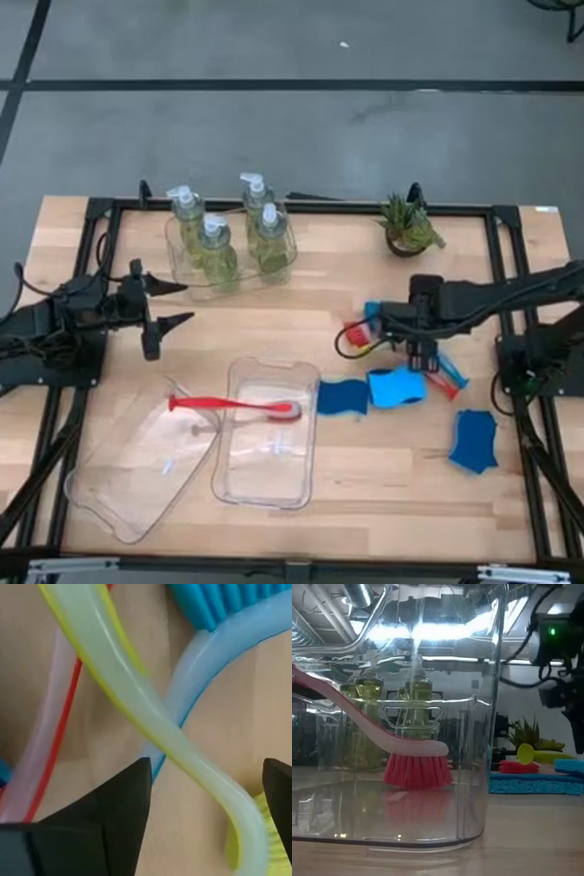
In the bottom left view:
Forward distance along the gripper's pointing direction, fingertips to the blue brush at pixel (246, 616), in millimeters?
~23 millimeters
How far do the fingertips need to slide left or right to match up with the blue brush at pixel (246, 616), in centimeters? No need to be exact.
Right by 2 centimeters
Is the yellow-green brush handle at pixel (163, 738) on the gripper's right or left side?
Left
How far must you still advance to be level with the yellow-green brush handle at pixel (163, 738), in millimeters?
~11 millimeters
